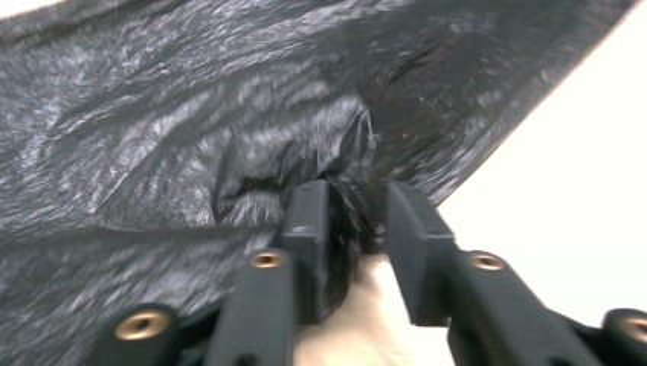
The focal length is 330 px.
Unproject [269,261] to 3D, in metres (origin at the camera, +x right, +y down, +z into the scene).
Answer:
(-0.012, 0.017, 0.073)

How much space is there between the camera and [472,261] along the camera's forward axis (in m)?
0.07

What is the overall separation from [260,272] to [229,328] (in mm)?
15

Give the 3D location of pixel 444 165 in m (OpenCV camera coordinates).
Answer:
(0.060, -0.009, 0.164)

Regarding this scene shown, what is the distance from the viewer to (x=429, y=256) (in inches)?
2.92

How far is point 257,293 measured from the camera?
0.06m

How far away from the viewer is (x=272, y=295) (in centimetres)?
6.1

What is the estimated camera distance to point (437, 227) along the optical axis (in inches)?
3.02

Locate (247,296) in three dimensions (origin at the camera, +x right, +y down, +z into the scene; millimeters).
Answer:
(-14, 21, 61)

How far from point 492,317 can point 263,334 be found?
0.04 m

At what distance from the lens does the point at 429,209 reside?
85mm

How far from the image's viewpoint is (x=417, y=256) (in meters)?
0.08

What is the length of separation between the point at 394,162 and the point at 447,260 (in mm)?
94

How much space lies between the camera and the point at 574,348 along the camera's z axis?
0.159 ft

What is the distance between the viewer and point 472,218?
144 millimetres
